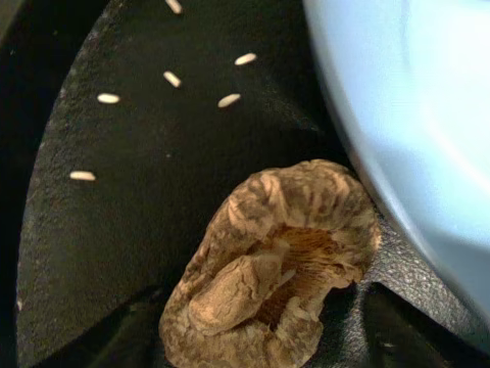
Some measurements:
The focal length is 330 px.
Prompt: Would swinging the camera left bring the round black tray near [140, 214] closer to the middle of the image?
Response: yes

Prompt: Left or right: which direction should I push the round black tray near [140, 214] to widen its gap from the photo's centre line?
Response: left

